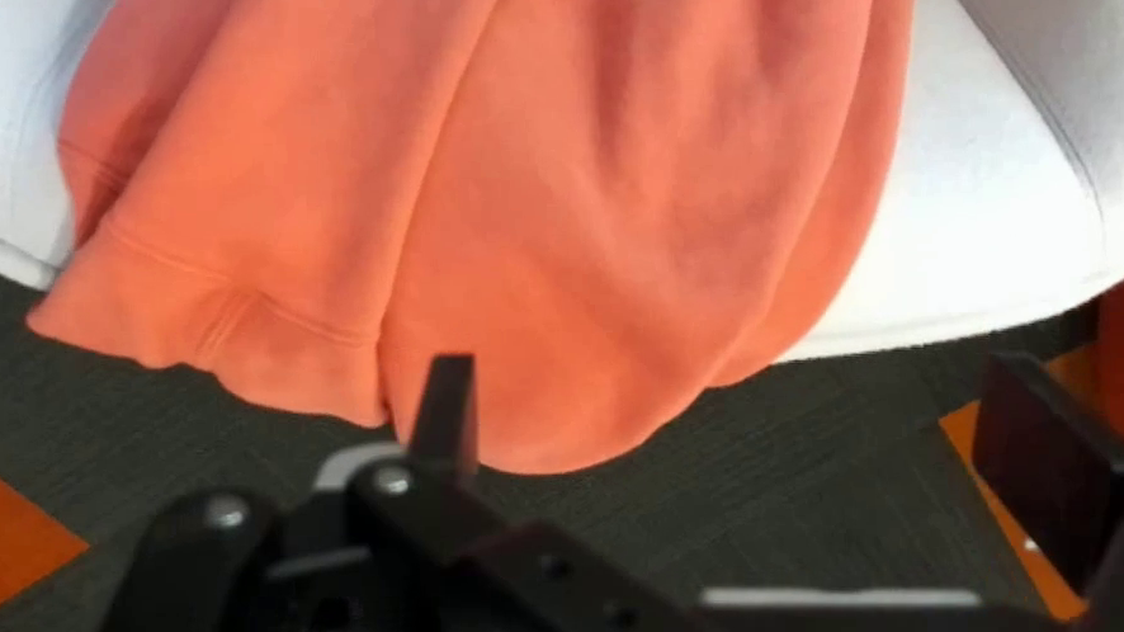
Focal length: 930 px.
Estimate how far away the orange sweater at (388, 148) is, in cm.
32.7
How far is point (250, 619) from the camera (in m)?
0.098
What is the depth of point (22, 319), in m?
1.224
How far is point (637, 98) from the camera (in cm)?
30.9
